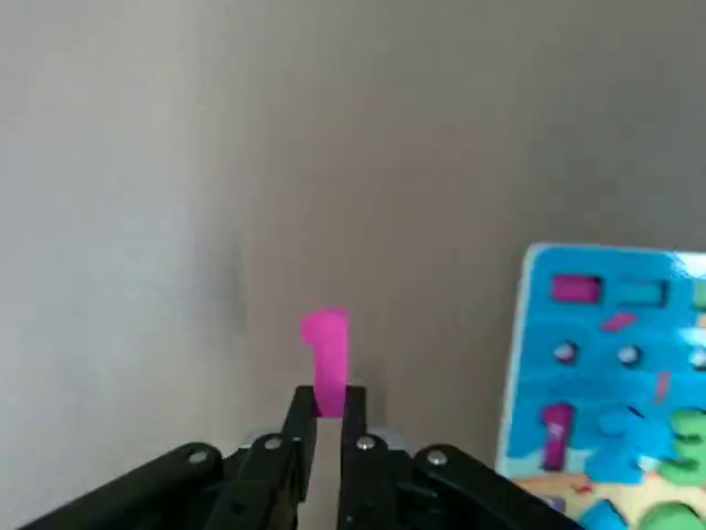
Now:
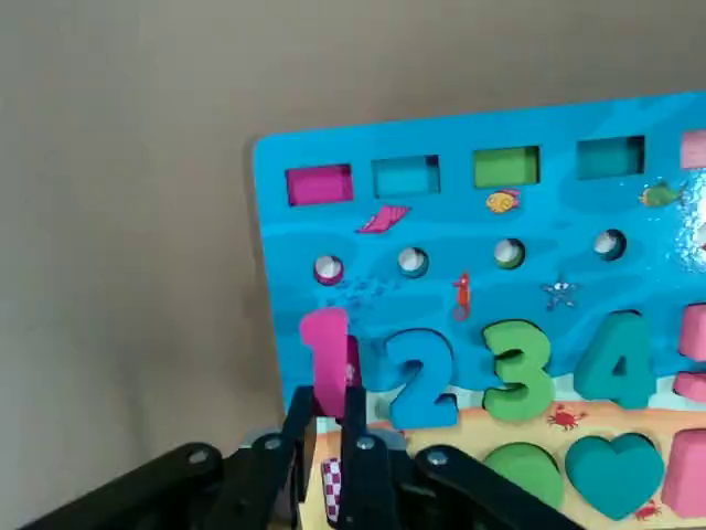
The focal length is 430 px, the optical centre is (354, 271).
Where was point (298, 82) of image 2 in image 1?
[570, 204]
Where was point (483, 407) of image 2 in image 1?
[660, 473]
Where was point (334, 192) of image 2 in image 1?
[586, 295]
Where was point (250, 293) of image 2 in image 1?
[491, 358]
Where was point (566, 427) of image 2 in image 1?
out of view
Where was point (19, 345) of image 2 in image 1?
[286, 371]
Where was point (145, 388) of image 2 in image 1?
[384, 420]
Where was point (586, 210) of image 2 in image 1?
out of view
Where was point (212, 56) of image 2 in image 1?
[508, 172]
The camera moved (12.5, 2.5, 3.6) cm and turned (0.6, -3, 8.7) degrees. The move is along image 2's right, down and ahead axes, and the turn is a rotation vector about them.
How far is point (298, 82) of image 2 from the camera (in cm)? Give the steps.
Match in image 1: (570, 204)
Lens distortion: small
With the camera's turn undone = (570, 204) rotated by (-0.6, 3, -8.7) degrees = (586, 172)
Disparity in x = 586 - 298 = 288 px
Pixels from centre = 586 - 354 = 232 px
Depth = (focal length × move right - pixels from centre × move ahead) / disparity = (430 × 12.5 - 232 × 3.6) / 288 = (5375 - 835.2) / 288 = 4539.8 / 288 = 15.8 cm
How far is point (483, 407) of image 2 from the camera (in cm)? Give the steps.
Match in image 1: (660, 473)
Lens distortion: small
With the camera's turn undone = (660, 473) rotated by (-0.6, 3, -8.7) degrees = (726, 434)
Disparity in x = 726 - 483 = 243 px
Pixels from centre = 726 - 354 = 372 px
Depth = (focal length × move right - pixels from centre × move ahead) / disparity = (430 × 12.5 - 372 × 3.6) / 243 = (5375 - 1339.2) / 243 = 4035.8 / 243 = 16.6 cm
